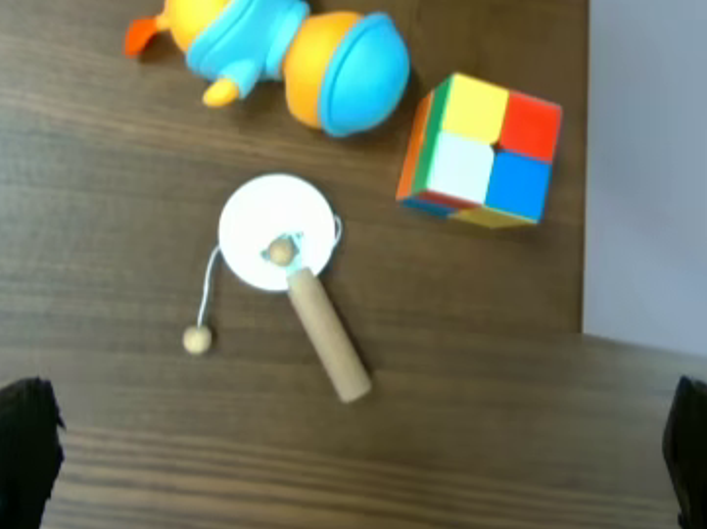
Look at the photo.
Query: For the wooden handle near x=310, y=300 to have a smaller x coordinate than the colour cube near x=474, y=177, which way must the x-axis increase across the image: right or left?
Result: right
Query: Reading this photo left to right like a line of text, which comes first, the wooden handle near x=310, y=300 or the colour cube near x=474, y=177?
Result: the wooden handle
